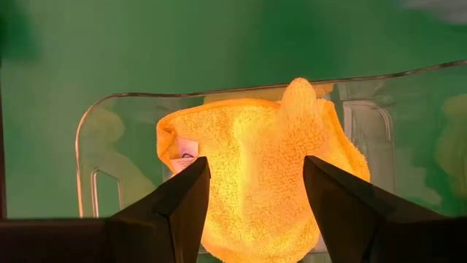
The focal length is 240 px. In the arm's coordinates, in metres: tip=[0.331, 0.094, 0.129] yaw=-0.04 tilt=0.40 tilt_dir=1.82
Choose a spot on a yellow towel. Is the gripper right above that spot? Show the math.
Yellow towel: pixel (255, 182)
Going straight down, the gripper lands at: (258, 161)
Offset right in the picture ≈ -0.002 m
Offset up in the picture ≈ -0.015 m
Picture right, in the arm's axes = (cos(yaw), sin(yaw)) = (cos(-0.04), sin(-0.04)) = (0.999, -0.040)
Picture up, in the arm's axes = (-sin(yaw), cos(yaw)) = (0.040, 0.999)
Move = offset right * picture right + offset up * picture up = -0.002 * (0.999, -0.040) + (-0.015) * (0.040, 0.999) = (-0.003, -0.015) m
New position = tip + move = (0.331, 0.094) + (-0.003, -0.015) = (0.328, 0.079) m
Distance to move = sqrt((-0.003)^2 + (-0.015)^2) = 0.015 m
Lined up (within 0.02 m)? 0.015 < 0.02, so yes
